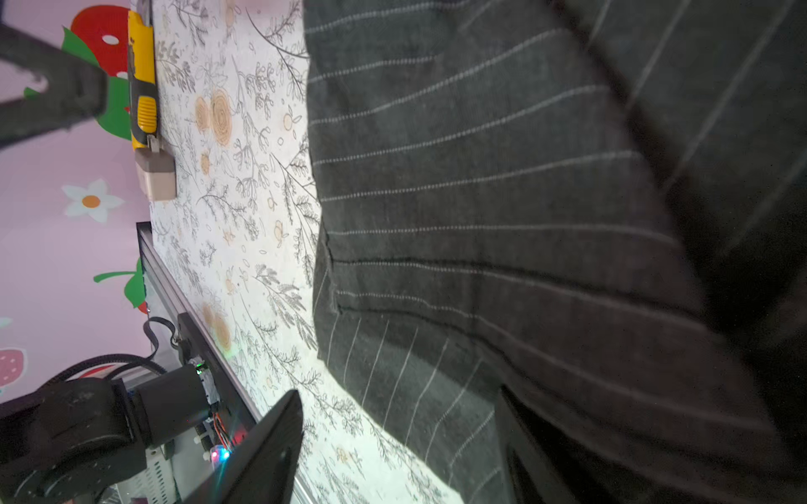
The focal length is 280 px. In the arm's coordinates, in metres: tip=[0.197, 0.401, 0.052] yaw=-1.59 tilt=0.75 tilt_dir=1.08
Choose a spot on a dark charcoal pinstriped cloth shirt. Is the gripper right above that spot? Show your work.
Dark charcoal pinstriped cloth shirt: at (559, 156)
Spot straight below the gripper: (433, 373)
Offset right in the picture ≈ 0.042 m
Offset up in the picture ≈ 0.073 m
Picture right, in the arm's axes = (cos(yaw), sin(yaw)) = (cos(-1.59), sin(-1.59)) = (-0.019, -1.000)
Picture up, in the arm's axes = (-sin(yaw), cos(yaw)) = (1.000, -0.019)
Move = offset right · picture right + offset up · picture up = 0.042 · (-0.019, -1.000) + 0.073 · (1.000, -0.019) = (0.072, -0.043) m
Target = tip + move = (0.197, 0.401) + (0.072, -0.043) = (0.269, 0.358) m
Distance to move = √(0.072² + (-0.043)²) = 0.084 m
Lined up (within 0.02 m)? 0.084 ≥ 0.02, so no
